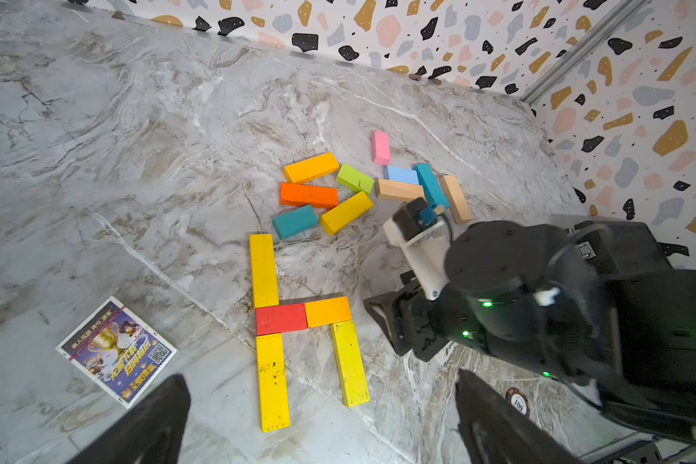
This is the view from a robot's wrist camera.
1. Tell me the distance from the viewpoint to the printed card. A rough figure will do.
266mm
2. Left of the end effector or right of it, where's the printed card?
left
